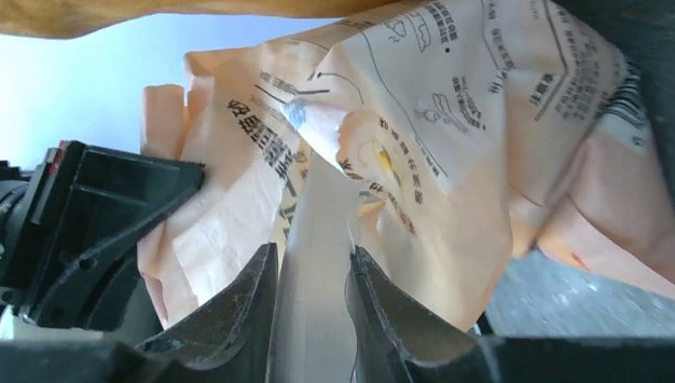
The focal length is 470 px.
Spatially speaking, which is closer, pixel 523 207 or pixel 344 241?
pixel 344 241

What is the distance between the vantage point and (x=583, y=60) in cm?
19.5

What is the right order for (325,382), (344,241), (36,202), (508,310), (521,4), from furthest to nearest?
(508,310)
(36,202)
(521,4)
(344,241)
(325,382)

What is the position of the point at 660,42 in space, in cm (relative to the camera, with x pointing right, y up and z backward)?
(13.8, 6.3, -20.3)

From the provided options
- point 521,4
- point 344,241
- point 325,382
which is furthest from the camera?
point 521,4

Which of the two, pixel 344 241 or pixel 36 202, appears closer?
pixel 344 241

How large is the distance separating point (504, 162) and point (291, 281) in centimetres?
10.3

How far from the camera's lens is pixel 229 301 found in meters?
0.096

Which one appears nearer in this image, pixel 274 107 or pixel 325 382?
pixel 325 382

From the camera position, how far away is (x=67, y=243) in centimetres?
24.7

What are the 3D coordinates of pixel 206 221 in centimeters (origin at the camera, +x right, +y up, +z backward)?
(-6.5, -1.5, -22.6)

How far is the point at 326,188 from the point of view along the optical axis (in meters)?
0.152

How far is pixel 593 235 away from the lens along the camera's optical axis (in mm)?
202

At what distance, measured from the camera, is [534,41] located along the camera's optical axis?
0.193 meters

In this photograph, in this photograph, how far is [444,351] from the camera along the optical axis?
2.76 inches

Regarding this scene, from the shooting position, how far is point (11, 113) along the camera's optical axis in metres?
0.768

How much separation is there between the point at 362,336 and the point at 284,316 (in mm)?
32

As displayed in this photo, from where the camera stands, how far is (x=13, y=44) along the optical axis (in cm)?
69.4

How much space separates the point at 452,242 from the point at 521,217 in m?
0.049

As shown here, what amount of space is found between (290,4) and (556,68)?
0.405 feet

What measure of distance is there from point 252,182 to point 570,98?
5.66 inches

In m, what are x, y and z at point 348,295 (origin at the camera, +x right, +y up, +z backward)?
(0.003, -0.028, -0.125)

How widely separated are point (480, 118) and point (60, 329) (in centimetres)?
24.6
